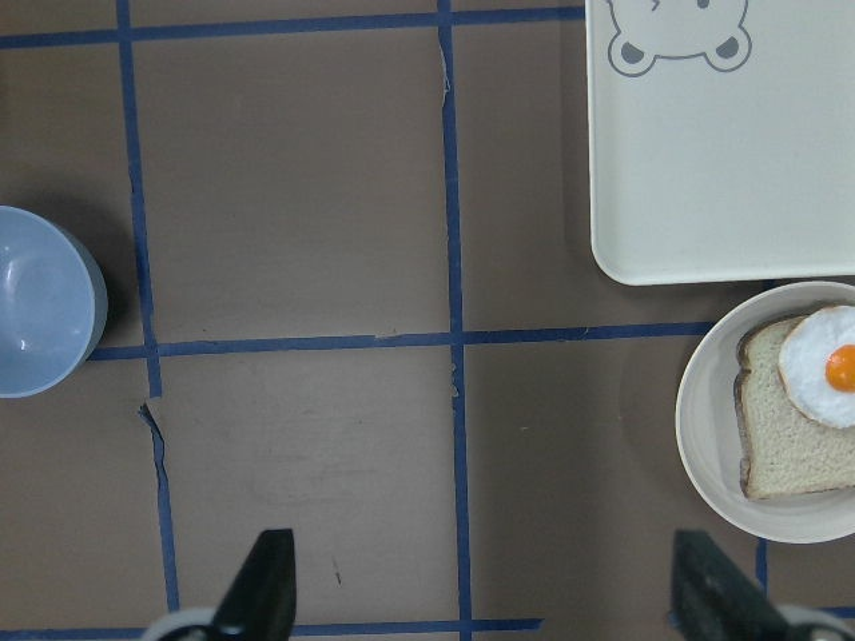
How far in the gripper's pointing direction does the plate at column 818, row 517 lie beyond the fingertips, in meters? In the gripper's forward direction, the gap from the tips to the plate at column 818, row 517 measures 0.305 m.
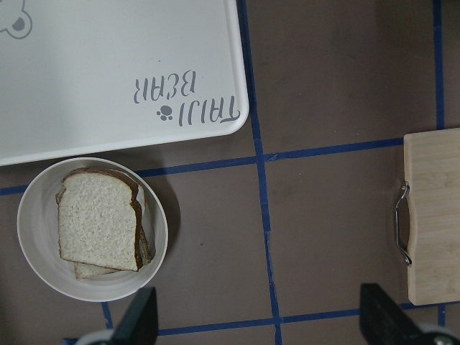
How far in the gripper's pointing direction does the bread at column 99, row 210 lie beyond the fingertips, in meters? In the gripper's forward direction, the gap from the tips to the bread at column 99, row 210 measures 0.253 m.
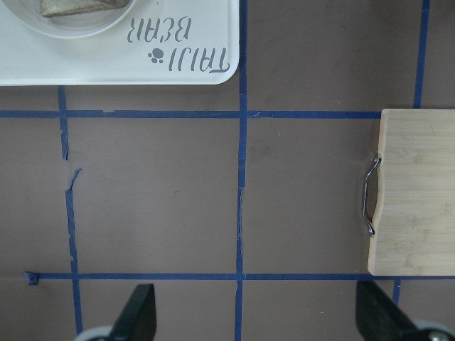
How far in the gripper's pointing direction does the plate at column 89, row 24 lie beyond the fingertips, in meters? In the gripper's forward direction, the gap from the tips to the plate at column 89, row 24 measures 0.287 m.
